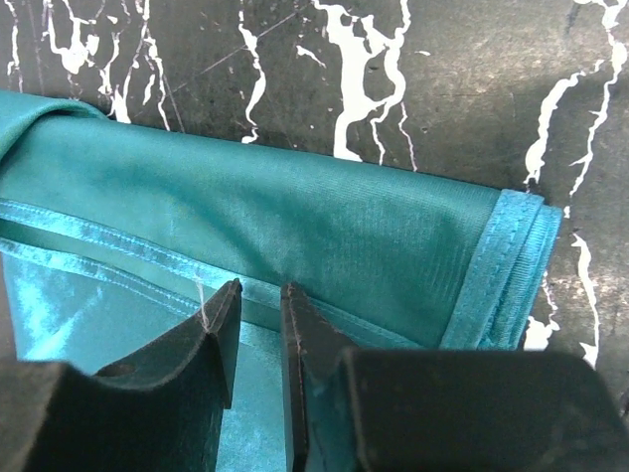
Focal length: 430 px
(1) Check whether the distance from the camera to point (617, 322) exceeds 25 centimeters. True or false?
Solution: False
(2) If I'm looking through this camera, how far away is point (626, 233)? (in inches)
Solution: 4.5 inches
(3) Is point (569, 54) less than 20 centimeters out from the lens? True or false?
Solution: True
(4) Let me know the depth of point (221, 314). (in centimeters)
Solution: 11.2 centimeters
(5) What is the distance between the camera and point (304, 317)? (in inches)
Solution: 4.2 inches
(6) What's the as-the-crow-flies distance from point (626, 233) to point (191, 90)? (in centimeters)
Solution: 14.1 centimeters
